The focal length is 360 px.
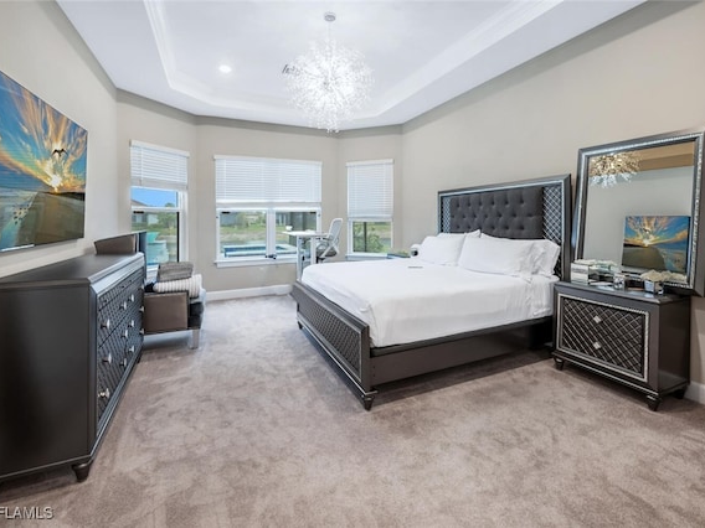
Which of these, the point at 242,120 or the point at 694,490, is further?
the point at 242,120

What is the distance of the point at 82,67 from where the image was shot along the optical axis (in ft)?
10.7

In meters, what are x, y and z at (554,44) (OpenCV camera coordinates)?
(1.95, -2.12, 3.36)

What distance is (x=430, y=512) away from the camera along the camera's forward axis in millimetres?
1551

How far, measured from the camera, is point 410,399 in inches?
101

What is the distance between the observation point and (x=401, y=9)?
10.2 feet

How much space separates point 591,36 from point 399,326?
3130mm

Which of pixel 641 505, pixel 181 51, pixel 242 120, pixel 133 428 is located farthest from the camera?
pixel 242 120

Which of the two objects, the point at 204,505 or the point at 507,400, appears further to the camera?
the point at 507,400

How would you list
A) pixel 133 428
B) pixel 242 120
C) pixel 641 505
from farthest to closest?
1. pixel 242 120
2. pixel 133 428
3. pixel 641 505

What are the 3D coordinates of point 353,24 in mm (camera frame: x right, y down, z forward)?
(11, -2257, 3345)

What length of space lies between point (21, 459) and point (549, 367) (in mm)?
3543

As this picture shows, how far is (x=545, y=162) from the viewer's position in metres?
3.62

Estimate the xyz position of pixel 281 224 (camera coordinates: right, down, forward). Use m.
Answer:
(-1.24, -0.68, 6.28)

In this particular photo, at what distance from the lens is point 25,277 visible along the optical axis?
1.87 m

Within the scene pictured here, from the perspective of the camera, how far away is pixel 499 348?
301cm

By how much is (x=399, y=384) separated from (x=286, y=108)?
14.9 feet

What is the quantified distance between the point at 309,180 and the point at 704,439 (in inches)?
226

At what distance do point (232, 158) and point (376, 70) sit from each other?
8.82ft

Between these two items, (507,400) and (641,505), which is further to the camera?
(507,400)

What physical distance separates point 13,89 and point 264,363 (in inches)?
98.1

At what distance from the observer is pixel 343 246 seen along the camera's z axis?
259 inches

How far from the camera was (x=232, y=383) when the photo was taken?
2888 millimetres
